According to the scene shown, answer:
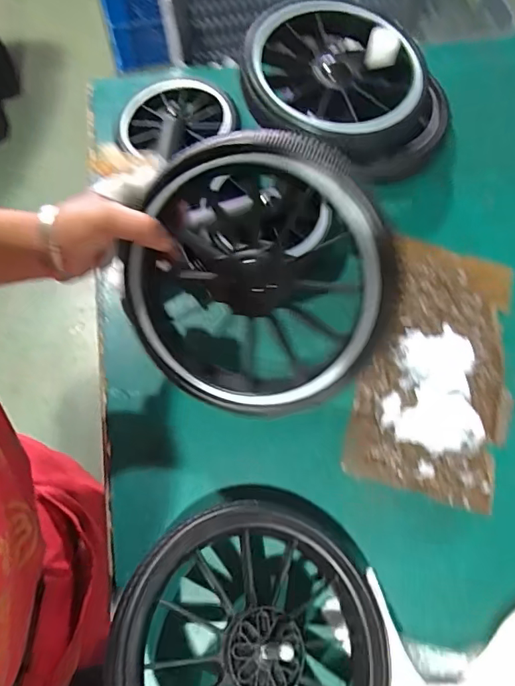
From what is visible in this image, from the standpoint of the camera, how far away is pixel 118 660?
1.302 ft

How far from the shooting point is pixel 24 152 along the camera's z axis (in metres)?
1.51

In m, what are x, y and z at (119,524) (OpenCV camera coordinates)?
(-0.139, 0.180, 0.510)

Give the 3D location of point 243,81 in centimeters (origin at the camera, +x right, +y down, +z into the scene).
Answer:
(-1.6, -30.1, 54.1)

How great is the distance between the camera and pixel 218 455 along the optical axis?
0.53 metres

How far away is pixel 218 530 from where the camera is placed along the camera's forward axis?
1.485 ft

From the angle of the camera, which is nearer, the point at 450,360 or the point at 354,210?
the point at 354,210

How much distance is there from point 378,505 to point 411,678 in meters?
0.14

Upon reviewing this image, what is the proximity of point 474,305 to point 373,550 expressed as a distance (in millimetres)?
299

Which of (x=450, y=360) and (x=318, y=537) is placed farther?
(x=450, y=360)

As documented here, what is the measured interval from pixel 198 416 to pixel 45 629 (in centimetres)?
22.3

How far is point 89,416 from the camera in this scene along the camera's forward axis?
4.121 feet

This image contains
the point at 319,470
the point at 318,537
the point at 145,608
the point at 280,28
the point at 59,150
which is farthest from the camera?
the point at 59,150

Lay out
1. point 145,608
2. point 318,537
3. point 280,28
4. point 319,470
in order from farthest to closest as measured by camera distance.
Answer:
point 280,28, point 319,470, point 318,537, point 145,608

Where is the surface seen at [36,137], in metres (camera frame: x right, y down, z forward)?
(-0.689, -0.650, 1.488)

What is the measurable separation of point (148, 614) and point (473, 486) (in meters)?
0.33

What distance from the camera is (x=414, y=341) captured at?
569mm

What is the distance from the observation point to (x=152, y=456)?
1.732ft

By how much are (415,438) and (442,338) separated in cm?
12.0

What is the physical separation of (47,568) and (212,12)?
41.62 inches

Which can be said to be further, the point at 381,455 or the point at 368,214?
the point at 381,455

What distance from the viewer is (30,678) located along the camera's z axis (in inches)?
14.96

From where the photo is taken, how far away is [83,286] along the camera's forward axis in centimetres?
127.4
